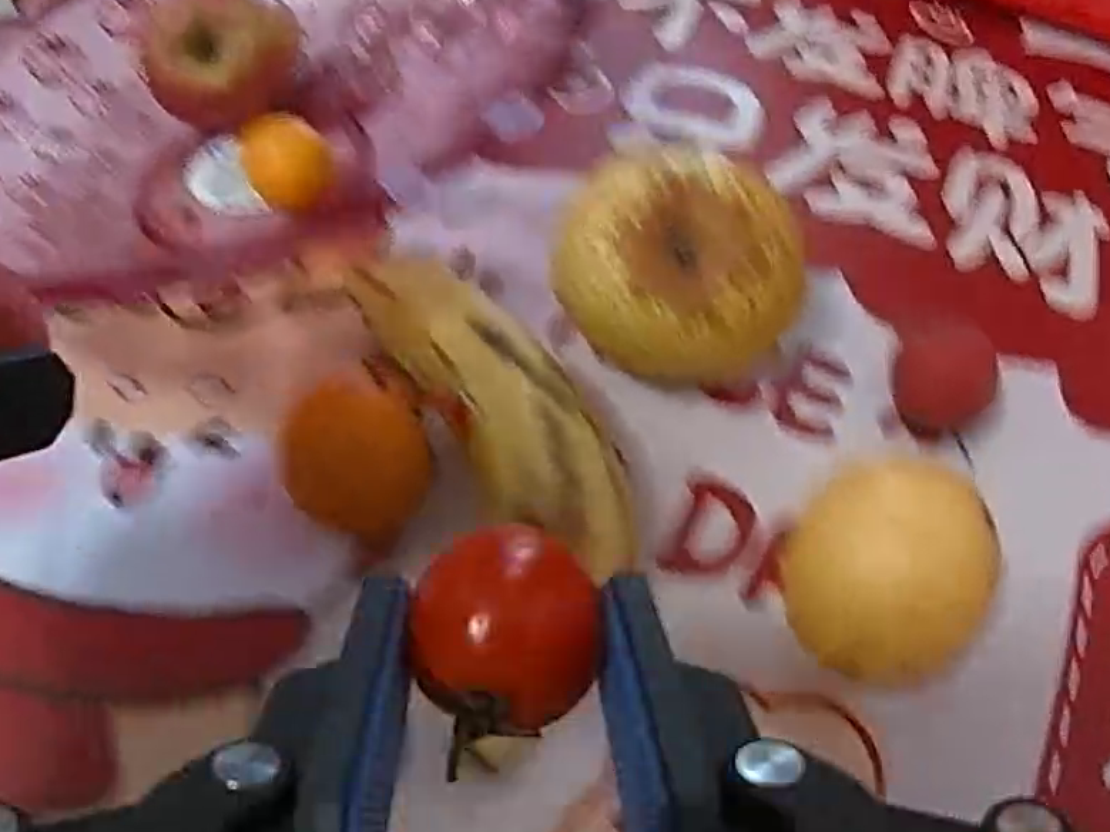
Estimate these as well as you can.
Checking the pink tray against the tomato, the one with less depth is the tomato.
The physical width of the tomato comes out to 0.026 m.
